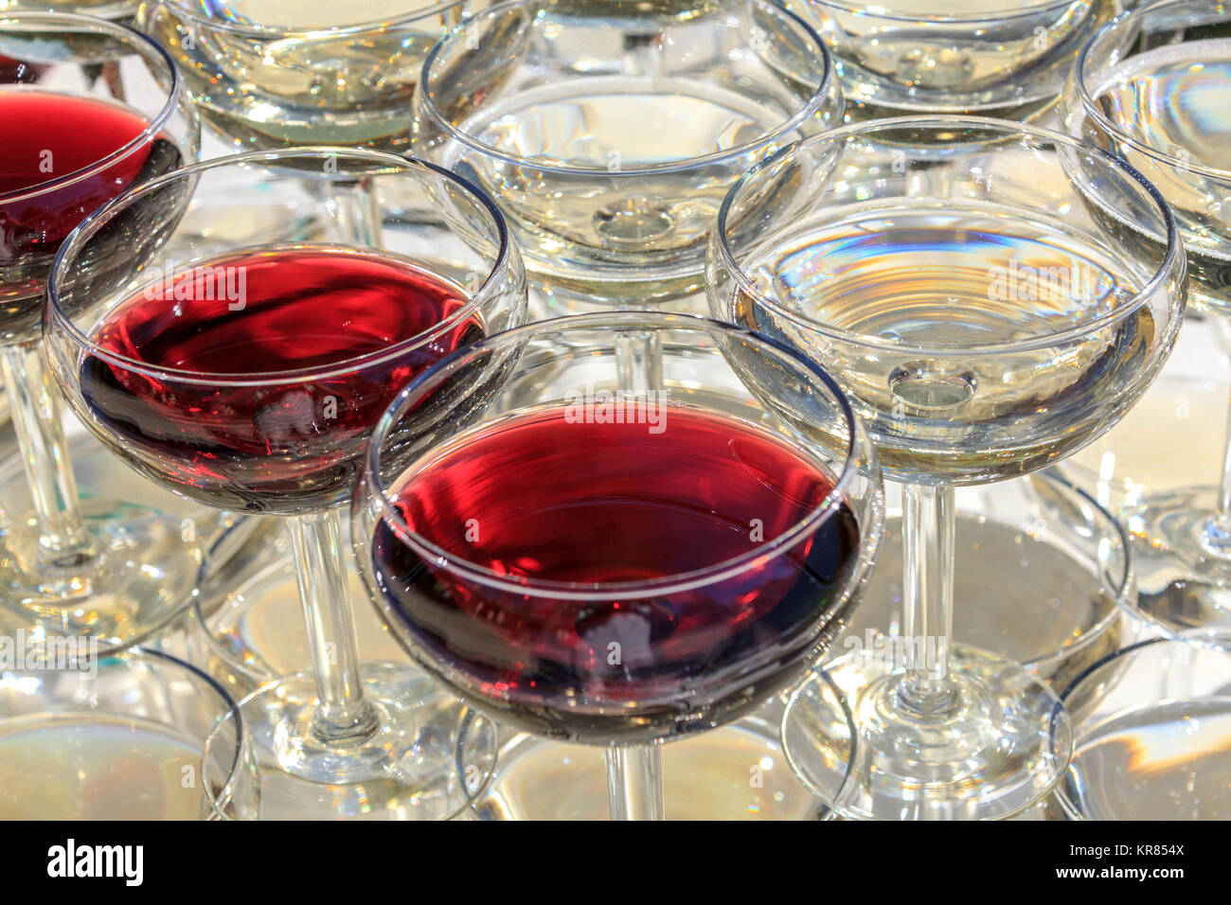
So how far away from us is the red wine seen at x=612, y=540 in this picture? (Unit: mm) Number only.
470
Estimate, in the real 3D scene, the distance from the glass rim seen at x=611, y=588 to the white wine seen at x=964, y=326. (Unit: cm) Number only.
13.3
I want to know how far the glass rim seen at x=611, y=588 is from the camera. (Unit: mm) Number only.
421
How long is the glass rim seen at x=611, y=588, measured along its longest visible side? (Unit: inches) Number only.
3.5
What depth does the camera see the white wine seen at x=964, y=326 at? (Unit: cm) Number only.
52.2
